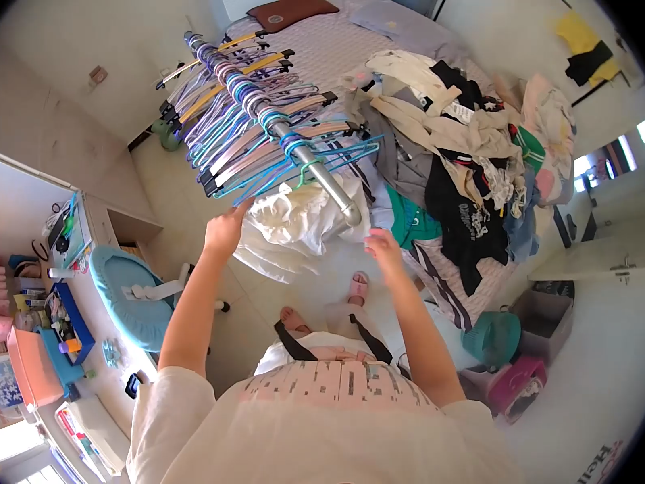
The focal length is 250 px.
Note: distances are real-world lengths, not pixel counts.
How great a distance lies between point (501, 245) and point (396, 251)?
0.717 meters

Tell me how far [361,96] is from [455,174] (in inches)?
17.03

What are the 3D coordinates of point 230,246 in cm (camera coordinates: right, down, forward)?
(-18.0, 0.9, 46.5)

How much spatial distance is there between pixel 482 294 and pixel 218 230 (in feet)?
3.032

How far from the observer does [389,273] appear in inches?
17.97

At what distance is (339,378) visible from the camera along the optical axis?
0.889 feet

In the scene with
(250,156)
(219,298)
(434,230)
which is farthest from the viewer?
(219,298)

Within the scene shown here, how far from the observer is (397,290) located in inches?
17.24

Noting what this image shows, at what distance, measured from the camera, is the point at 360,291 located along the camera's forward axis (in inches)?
50.99

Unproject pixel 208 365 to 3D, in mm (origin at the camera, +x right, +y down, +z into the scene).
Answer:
(-672, 748, 1243)

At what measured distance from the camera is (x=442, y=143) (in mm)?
719

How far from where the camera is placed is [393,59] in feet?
2.381

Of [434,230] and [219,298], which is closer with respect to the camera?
[434,230]

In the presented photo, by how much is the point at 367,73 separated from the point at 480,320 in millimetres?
1314

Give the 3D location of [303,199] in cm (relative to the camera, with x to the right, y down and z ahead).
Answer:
(-4.2, -9.5, 55.3)

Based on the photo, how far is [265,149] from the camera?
1.632 feet

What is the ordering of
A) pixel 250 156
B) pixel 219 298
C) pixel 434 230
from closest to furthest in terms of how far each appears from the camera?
pixel 250 156
pixel 434 230
pixel 219 298

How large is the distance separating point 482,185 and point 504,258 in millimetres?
352

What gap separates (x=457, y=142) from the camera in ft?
2.194

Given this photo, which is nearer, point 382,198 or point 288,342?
point 288,342

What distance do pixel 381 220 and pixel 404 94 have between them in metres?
0.506

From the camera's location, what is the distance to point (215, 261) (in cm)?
42.7
